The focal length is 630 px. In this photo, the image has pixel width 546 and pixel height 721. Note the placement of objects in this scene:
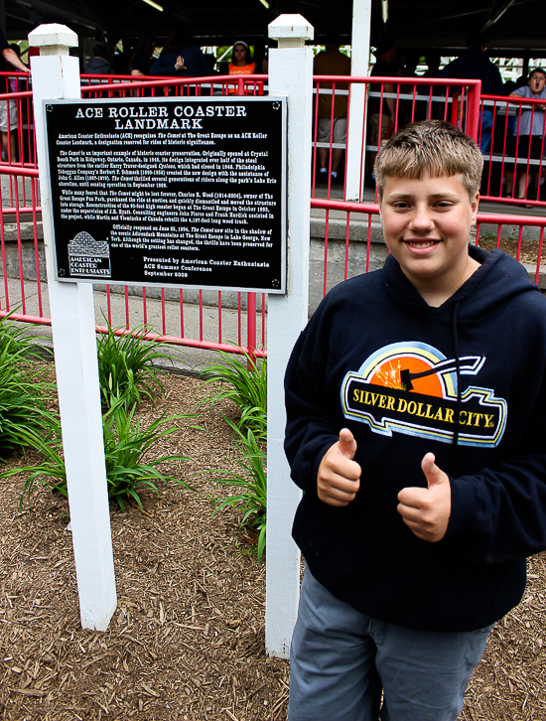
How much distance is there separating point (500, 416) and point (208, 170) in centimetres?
110

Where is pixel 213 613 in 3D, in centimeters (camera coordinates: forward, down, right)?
(249, 100, -23)

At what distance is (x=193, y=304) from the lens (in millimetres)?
6039

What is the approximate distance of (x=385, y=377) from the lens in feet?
4.46

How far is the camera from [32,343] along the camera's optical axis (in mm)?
4691

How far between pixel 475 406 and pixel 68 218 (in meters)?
1.43

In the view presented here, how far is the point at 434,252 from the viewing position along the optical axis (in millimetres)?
1313

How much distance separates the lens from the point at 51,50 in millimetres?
1922

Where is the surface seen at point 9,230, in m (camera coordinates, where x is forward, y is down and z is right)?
(6.63, -1.37, -2.79)

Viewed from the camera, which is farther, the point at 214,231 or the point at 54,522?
the point at 54,522

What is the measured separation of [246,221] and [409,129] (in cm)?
64

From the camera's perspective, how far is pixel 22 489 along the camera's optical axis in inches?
127

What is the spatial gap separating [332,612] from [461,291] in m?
0.80

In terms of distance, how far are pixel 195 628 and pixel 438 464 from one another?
150 cm

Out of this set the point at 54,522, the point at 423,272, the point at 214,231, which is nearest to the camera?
the point at 423,272

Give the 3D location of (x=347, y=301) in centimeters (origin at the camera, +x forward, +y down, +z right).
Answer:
(145, -14, 17)

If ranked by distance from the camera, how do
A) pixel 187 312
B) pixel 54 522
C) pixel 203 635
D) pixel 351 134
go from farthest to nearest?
1. pixel 351 134
2. pixel 187 312
3. pixel 54 522
4. pixel 203 635

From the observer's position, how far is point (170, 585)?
8.58 feet

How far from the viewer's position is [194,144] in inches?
73.1

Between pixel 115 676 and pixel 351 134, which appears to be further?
pixel 351 134

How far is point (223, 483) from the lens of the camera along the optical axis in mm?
3164

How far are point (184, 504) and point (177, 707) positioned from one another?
1.09 meters

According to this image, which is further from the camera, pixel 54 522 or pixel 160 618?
pixel 54 522
